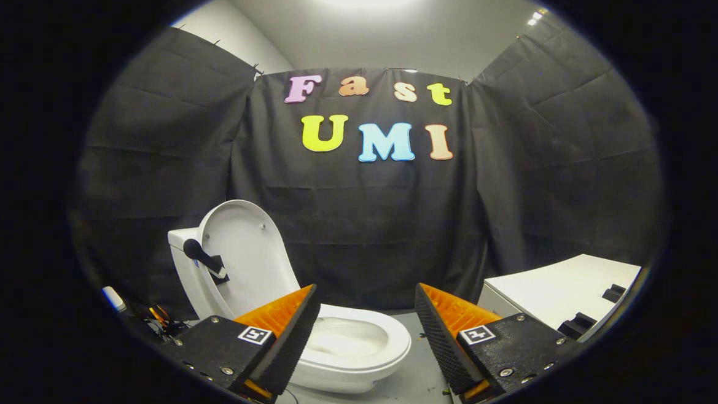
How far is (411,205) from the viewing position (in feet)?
3.907

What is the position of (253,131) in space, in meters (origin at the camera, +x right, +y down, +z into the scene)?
(-0.748, -0.558, 1.152)

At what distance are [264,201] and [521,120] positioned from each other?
5.198 feet

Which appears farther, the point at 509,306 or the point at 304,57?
the point at 304,57

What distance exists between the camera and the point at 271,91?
1.195 metres

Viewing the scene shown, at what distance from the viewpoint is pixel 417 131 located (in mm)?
1200

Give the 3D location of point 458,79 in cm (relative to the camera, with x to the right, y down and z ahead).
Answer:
(80.6, -117.5, 117.2)

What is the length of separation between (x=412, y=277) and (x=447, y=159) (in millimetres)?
917

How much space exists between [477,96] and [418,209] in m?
1.017

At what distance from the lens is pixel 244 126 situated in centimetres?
117.0

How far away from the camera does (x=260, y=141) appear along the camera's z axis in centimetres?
117.0

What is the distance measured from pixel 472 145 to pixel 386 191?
69.0 cm

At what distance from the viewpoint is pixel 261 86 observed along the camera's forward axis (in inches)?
46.33

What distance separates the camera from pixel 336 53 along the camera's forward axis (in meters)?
1.661

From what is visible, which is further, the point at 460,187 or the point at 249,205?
the point at 460,187

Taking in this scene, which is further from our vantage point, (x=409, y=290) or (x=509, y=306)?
(x=409, y=290)

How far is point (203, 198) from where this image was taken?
3.178 ft
